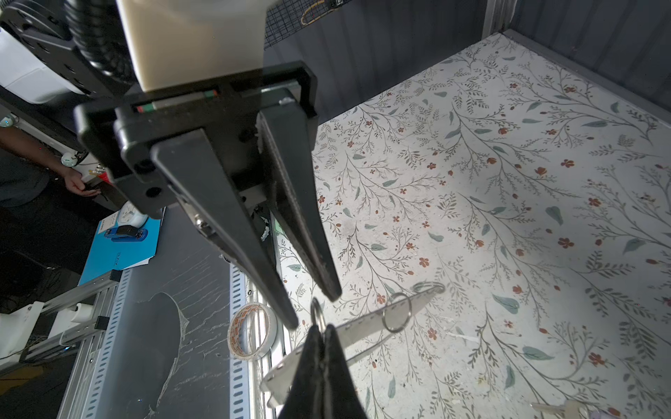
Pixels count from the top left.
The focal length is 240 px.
Find the distance between the surface at (64, 262) and the camera.
a) 108.4 cm
b) 224.4 cm
c) 464.5 cm
d) 961.4 cm
-> a
Find the distance between the surface at (213, 111) and the camera.
a) 16.8 cm
b) 29.3 cm
c) 9.7 cm
d) 5.5 cm
-> c
Find the distance between the surface at (595, 311) and the camera.
a) 30.6 cm
b) 20.1 cm
-> a
Find the distance between the surface at (425, 277) and the camera.
a) 103.0 cm
b) 64.0 cm
c) 39.8 cm
d) 24.7 cm
-> c
Find the distance between the surface at (530, 349) and the camera.
a) 31.0 cm
b) 64.5 cm
-> a
Find the distance between the surface at (55, 237) and the camera.
a) 101.9 cm
b) 62.9 cm
-> a
If I'm looking through this camera, how far away is the surface at (520, 315)?
a) 33.0 cm
b) 22.4 cm
-> a
